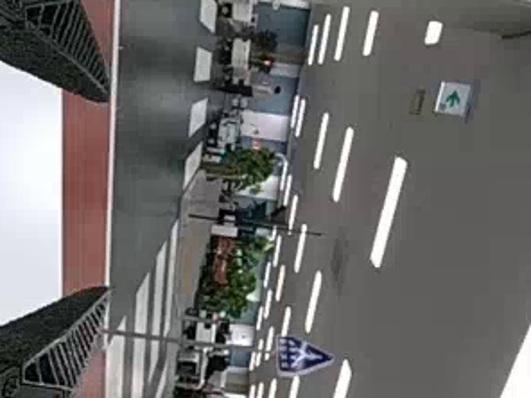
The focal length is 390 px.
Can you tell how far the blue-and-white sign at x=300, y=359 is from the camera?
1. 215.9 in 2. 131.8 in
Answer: 2
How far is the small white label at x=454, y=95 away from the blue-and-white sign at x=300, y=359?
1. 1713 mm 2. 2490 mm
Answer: 2
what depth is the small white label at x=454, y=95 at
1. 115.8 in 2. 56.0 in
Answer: 1
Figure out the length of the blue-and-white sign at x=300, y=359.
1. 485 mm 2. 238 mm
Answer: 1
